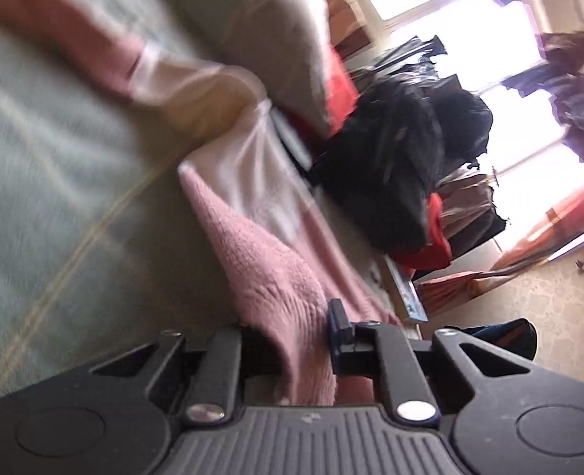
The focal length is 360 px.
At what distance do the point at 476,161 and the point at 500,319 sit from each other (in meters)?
1.031

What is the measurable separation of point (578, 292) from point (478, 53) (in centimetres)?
190.6

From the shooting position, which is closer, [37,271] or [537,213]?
[37,271]

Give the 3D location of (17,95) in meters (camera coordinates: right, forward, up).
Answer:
(-0.177, 0.165, 0.087)

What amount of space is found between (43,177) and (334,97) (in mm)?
848

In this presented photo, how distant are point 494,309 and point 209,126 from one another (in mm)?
2108

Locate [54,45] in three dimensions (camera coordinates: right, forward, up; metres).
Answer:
(-0.191, 0.207, 0.148)

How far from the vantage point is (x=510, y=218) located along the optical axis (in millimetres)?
2286

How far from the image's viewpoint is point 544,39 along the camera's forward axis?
1.445 meters

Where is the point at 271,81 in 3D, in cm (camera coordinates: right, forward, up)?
(-4.1, 63.5, 29.5)

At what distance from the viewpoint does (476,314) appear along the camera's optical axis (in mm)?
1964

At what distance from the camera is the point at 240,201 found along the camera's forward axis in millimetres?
357

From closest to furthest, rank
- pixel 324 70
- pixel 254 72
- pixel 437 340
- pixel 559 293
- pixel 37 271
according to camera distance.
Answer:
1. pixel 437 340
2. pixel 37 271
3. pixel 254 72
4. pixel 324 70
5. pixel 559 293

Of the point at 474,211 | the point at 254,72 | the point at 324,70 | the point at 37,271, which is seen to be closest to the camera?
the point at 37,271

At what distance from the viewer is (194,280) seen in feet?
0.864

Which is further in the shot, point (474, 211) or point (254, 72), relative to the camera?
point (474, 211)

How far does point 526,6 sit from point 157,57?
9.519 ft

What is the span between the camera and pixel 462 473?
0.045 metres

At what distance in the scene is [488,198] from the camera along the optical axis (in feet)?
6.587

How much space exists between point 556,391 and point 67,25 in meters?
0.332

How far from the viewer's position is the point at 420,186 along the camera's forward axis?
2.620 ft

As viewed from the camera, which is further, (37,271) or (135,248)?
(135,248)

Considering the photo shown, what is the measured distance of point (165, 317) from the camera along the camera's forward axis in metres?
0.219
